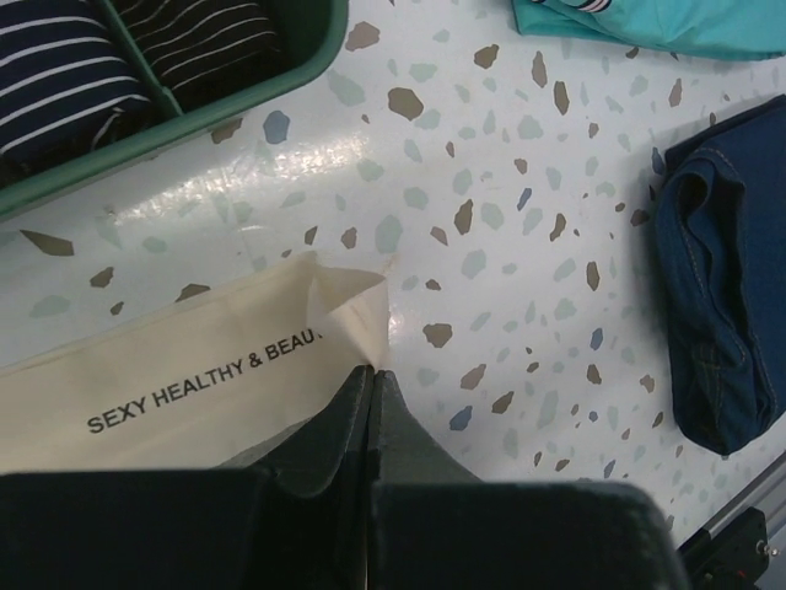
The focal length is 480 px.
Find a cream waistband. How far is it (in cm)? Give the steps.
Position in the image: (186, 370)
Opposite edges: (166, 308), (225, 461)
Size in pixels = sqrt((225 - 166)**2 + (461 - 308)**2) = 164 px
True size ~ 7.7 cm
Distance from the camera = focal length * true size / size in pixels = 480 * 7.7 / 164 = 22.5 cm
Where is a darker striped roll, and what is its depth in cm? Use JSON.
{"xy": [210, 37], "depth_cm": 15.9}
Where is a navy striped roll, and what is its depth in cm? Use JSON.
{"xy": [55, 74], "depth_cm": 13.5}
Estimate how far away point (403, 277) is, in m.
0.263
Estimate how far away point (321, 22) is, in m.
0.152
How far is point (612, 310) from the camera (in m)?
0.343
